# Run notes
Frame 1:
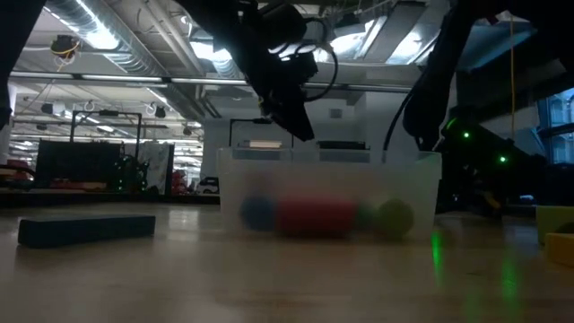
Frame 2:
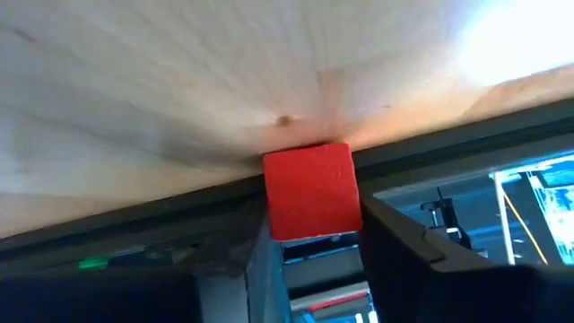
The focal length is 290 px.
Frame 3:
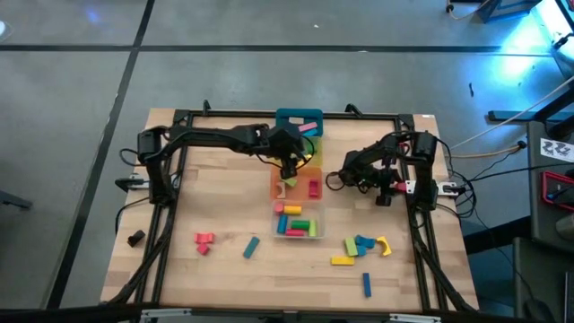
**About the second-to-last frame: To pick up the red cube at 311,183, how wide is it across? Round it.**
3 centimeters.

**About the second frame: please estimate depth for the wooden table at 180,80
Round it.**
5 centimeters.

